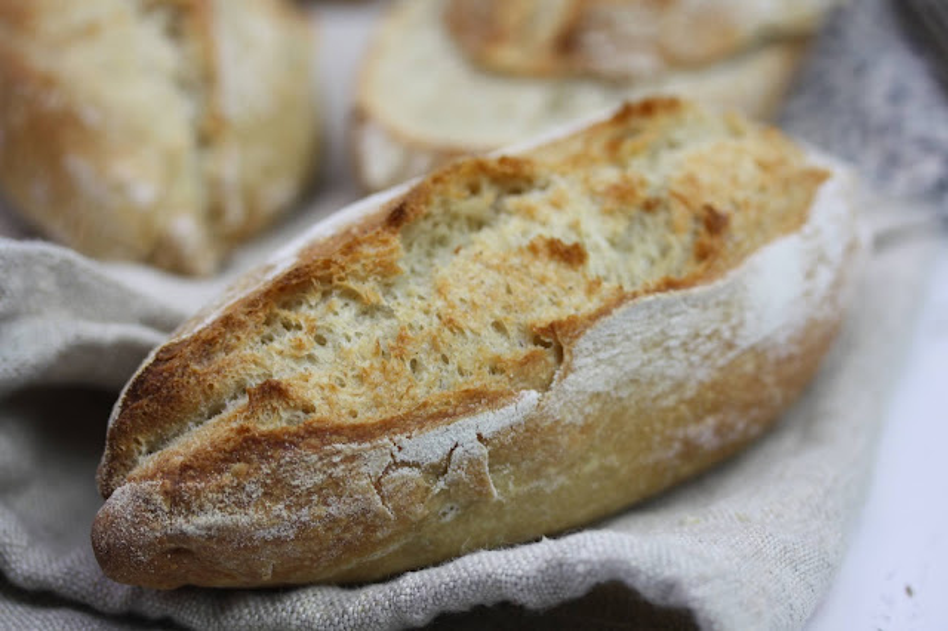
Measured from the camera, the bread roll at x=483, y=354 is 24.3 centimetres away.
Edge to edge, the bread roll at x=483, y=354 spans 6.8 centimetres.
